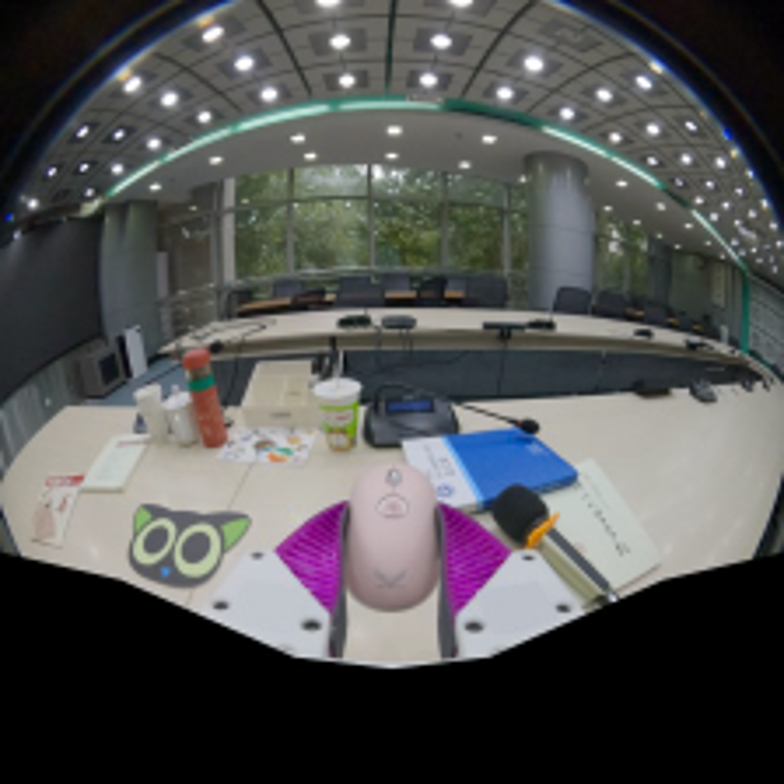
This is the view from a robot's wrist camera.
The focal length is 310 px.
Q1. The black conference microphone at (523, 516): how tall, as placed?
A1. 76 mm

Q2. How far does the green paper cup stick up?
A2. 136 mm

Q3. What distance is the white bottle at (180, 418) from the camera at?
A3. 567 mm

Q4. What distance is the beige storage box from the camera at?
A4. 723 mm

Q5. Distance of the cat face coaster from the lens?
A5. 327 mm

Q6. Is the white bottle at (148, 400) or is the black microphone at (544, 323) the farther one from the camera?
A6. the black microphone

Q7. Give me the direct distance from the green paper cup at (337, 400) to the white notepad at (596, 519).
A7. 498 mm

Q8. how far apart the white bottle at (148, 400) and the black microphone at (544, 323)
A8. 2005 mm

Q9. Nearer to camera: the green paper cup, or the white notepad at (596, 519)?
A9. the white notepad

